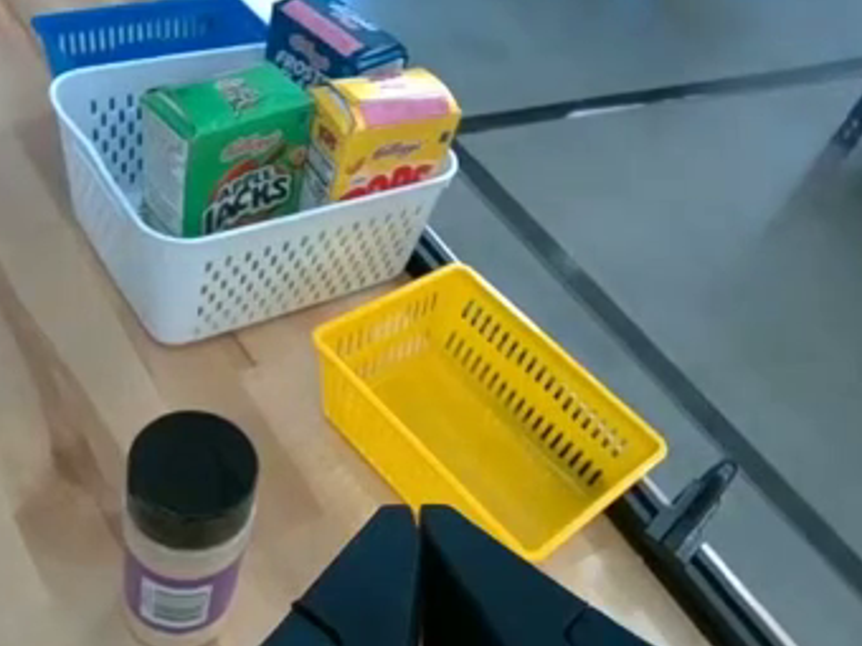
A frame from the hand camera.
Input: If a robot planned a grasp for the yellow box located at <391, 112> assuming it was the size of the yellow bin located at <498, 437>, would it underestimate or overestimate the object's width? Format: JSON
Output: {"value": "overestimate"}
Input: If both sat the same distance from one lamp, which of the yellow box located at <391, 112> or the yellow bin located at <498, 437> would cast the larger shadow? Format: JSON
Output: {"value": "the yellow bin"}
